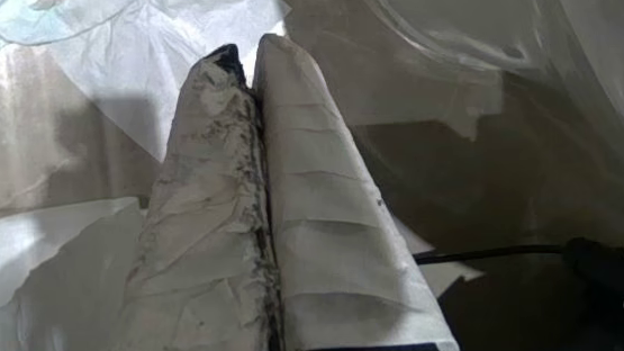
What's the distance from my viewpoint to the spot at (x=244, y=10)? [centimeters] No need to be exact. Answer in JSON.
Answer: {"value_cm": 61}
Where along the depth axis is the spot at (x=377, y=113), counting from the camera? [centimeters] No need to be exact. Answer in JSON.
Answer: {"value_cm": 64}
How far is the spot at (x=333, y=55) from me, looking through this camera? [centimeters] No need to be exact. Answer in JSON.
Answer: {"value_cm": 63}
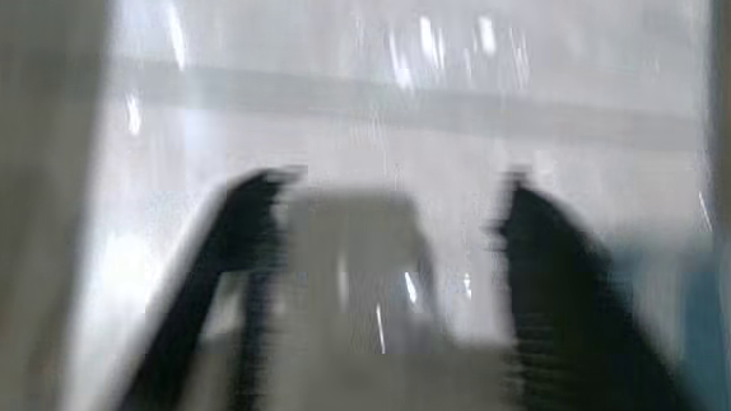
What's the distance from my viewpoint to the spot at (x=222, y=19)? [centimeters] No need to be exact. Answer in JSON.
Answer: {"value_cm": 26}
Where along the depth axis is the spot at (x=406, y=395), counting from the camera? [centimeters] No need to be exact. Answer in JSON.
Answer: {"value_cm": 26}
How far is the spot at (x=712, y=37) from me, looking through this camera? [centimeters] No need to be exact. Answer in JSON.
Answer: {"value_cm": 29}
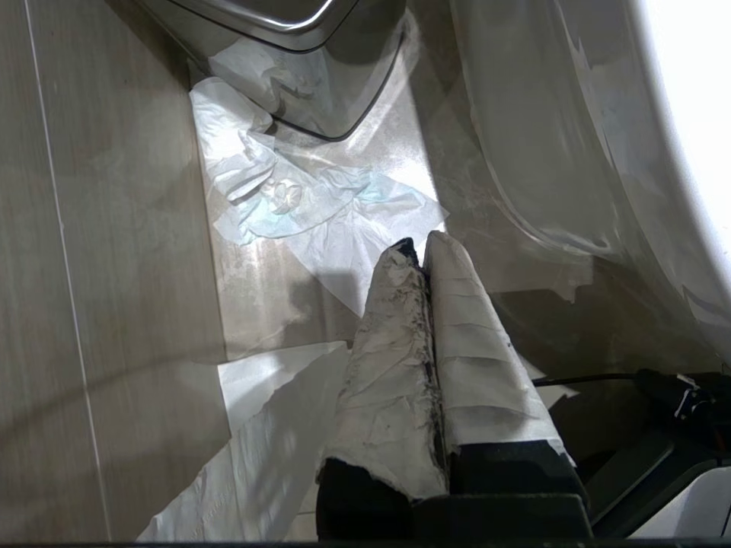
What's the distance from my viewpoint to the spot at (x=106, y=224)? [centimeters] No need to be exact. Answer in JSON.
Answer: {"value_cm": 41}
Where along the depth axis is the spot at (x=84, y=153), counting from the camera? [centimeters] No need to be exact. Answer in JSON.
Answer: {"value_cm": 39}
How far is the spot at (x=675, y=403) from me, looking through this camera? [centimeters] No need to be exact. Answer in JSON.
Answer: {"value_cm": 47}
